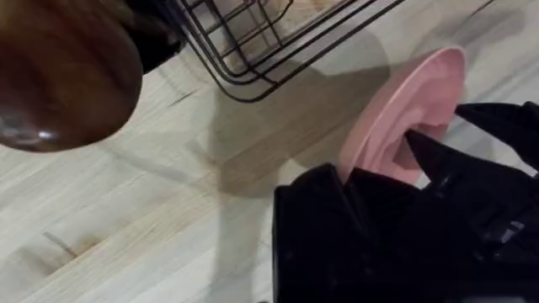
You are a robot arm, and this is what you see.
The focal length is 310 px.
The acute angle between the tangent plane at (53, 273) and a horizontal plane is 0°.
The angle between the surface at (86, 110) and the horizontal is 43°.
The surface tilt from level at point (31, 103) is 32°.
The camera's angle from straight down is 22°.
